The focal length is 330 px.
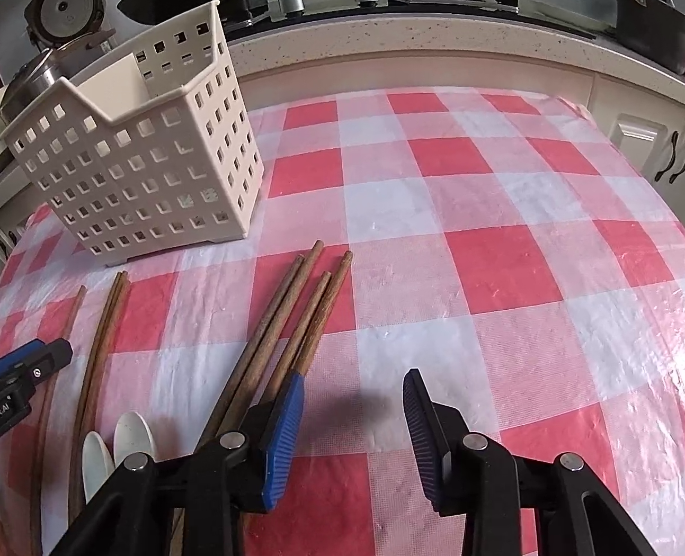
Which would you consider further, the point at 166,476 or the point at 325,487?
the point at 325,487

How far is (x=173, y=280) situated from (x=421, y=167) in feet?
0.634

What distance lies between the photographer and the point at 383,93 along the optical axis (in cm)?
33.2

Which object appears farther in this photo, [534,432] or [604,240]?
[604,240]

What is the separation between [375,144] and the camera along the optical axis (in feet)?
0.850

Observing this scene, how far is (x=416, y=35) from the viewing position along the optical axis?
0.273 m

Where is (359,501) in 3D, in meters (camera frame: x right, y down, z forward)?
(0.006, 0.088, 0.107)

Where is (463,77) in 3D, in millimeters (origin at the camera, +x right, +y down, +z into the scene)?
(143, -247, 322)

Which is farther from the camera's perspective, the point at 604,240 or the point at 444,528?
the point at 604,240

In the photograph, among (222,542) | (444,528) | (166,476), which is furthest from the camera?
(444,528)

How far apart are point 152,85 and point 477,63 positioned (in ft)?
1.122

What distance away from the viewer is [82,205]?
167 millimetres

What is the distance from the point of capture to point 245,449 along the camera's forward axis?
7.1 centimetres

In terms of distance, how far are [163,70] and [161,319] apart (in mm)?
173

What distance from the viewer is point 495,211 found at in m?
0.193

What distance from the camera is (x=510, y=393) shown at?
0.405ft

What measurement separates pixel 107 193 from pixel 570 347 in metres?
0.279

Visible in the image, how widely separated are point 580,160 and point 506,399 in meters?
0.237

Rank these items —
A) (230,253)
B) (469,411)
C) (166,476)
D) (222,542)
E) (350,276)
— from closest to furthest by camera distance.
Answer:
1. (222,542)
2. (166,476)
3. (469,411)
4. (350,276)
5. (230,253)

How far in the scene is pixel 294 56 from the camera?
29.1 cm

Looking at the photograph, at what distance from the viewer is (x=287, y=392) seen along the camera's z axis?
102 mm

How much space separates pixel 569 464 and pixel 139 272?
26.1cm

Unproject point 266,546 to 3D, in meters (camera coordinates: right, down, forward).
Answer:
(-0.032, 0.109, 0.097)
